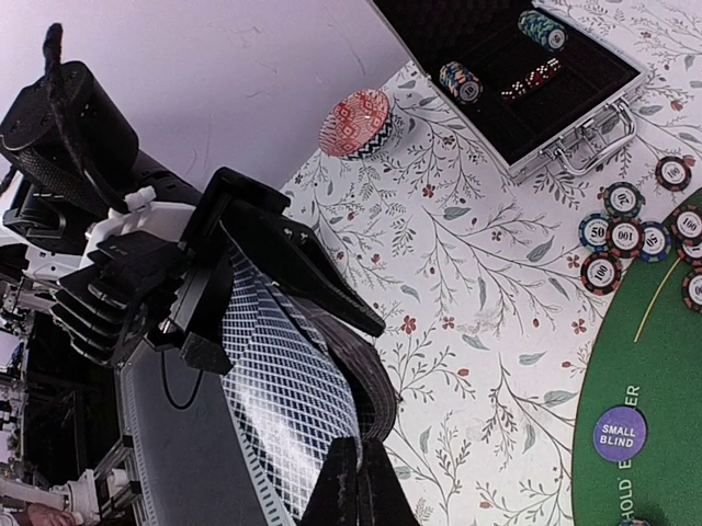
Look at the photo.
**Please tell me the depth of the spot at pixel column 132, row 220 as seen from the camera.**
It's about 121 mm away.

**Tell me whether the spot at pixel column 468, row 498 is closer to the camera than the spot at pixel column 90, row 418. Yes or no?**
Yes.

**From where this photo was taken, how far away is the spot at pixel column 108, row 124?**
The camera is 148 mm from the spot at pixel column 108, row 124.

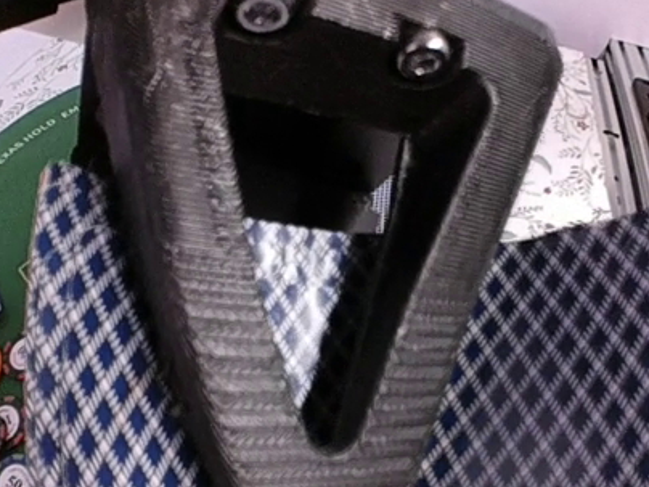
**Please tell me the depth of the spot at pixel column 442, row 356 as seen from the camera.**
It's about 60 mm away.

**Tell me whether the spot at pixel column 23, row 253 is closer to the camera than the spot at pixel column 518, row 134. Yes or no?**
No.

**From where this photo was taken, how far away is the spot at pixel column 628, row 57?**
The camera is 625 mm from the spot at pixel column 628, row 57.

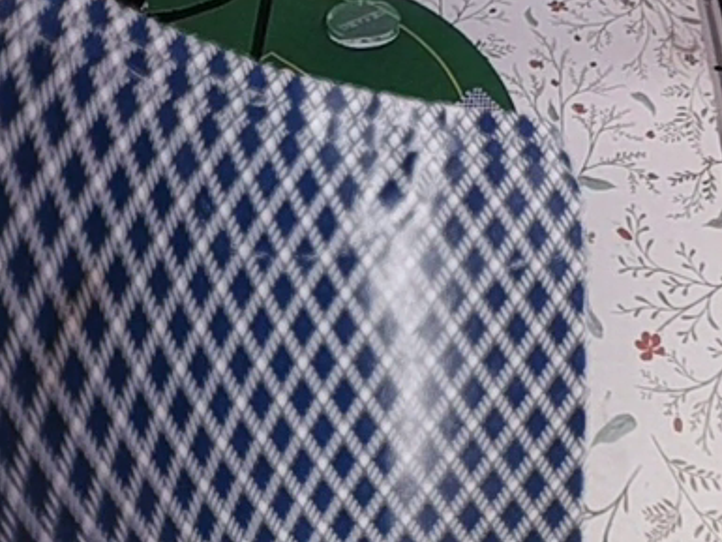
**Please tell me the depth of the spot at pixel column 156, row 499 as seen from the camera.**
It's about 46 mm away.

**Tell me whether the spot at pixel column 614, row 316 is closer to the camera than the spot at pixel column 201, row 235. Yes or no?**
No.

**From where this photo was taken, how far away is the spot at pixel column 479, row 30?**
The camera is 499 mm from the spot at pixel column 479, row 30.

